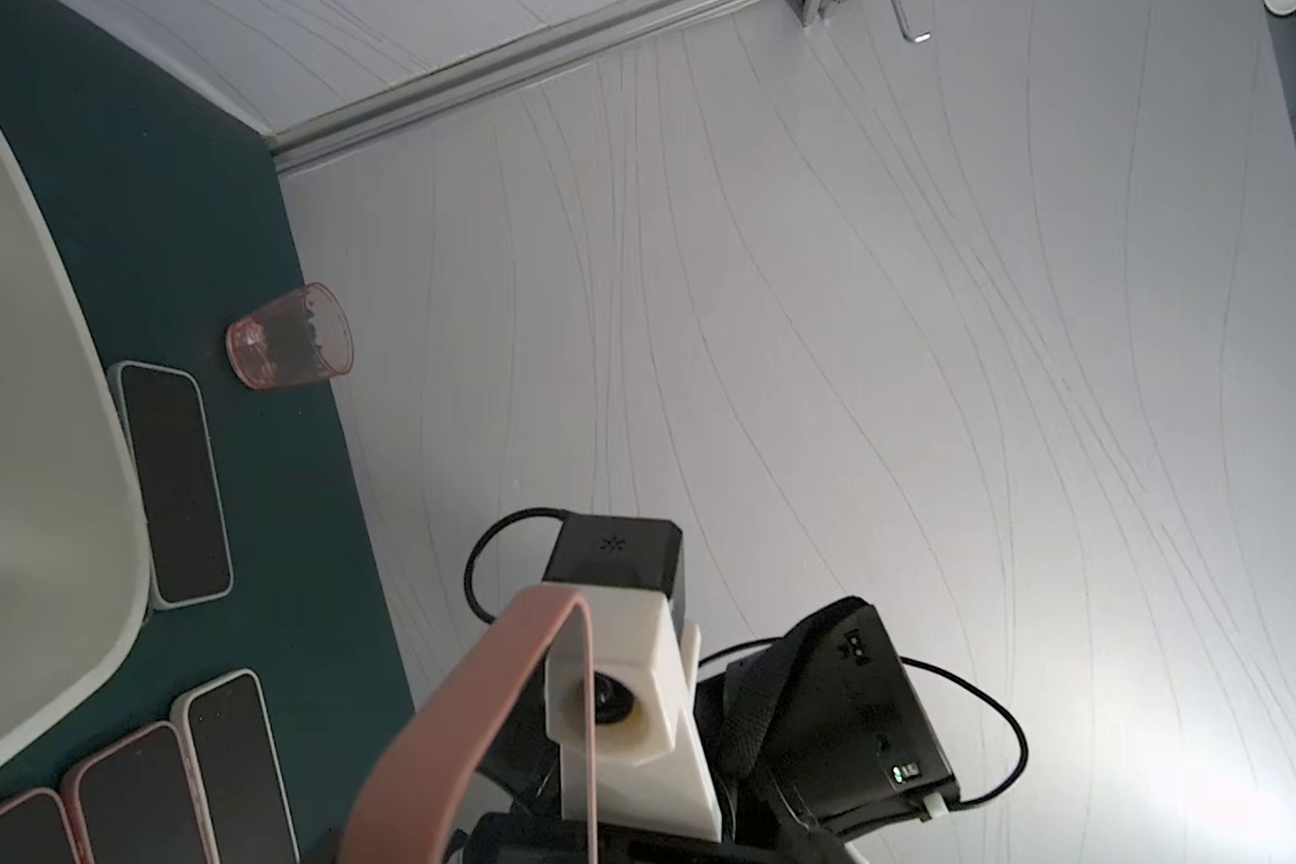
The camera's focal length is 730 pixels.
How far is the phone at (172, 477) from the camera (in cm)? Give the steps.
Physical size ≈ 15.0 cm
Opposite edges: (150, 365), (197, 602)
Size in the image = √((197 - 150)² + (602 - 365)²) = 242 px
Depth = focal length × physical size / size in the image = 730 × 15.0 / 242 = 45.2 cm
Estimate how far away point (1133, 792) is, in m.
0.690
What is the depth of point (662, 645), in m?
0.152
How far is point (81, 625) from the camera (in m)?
0.324
